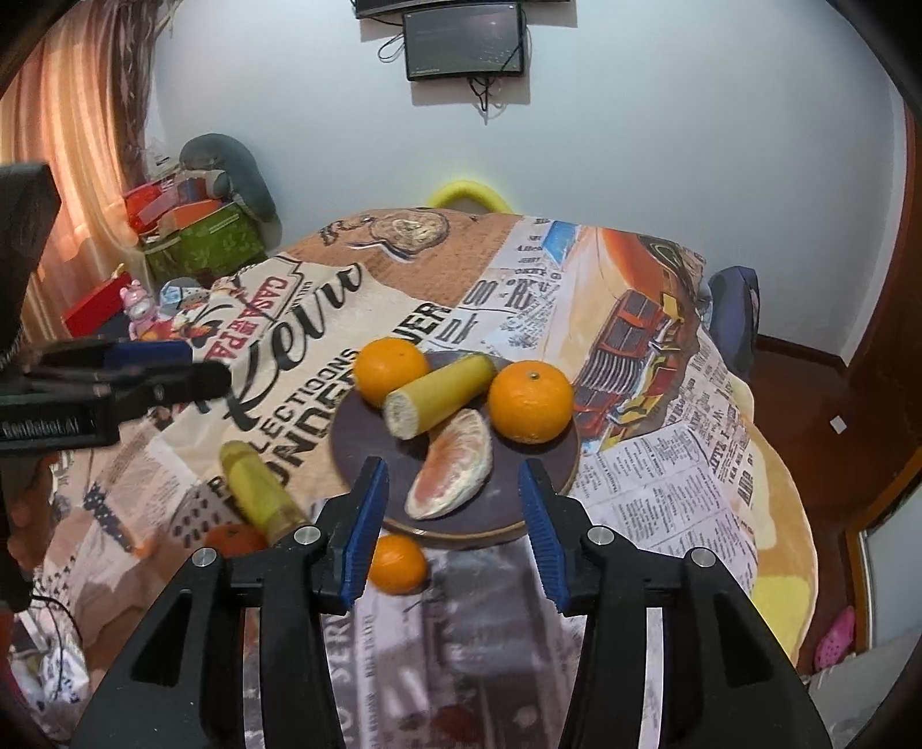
**Question:** the peeled pomelo segment near <453, 474>, width
**Answer:** 4 centimeters

**Question:** Taking depth into account, what's the distance between the peeled pomelo segment near <453, 474> and the dark plate near <491, 518>?
**Answer:** 4 centimeters

